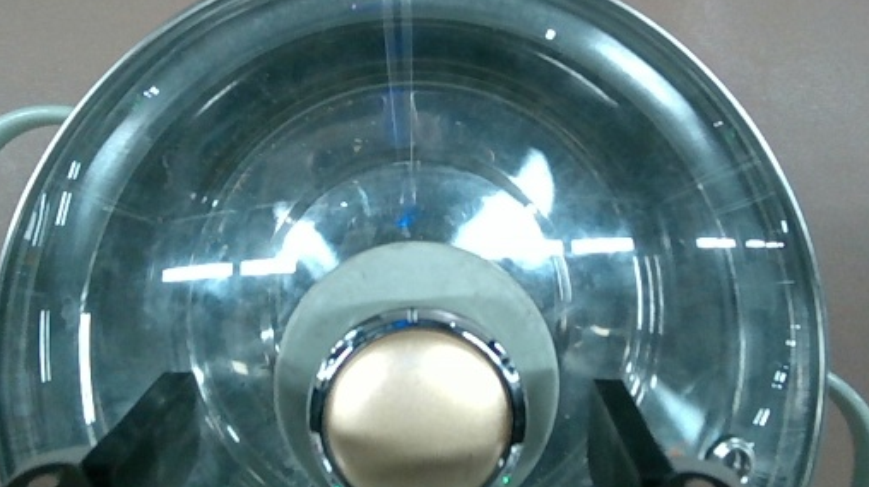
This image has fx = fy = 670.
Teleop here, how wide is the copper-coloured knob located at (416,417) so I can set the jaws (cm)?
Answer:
3.6 cm
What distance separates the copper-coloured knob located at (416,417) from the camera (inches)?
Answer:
5.0 in
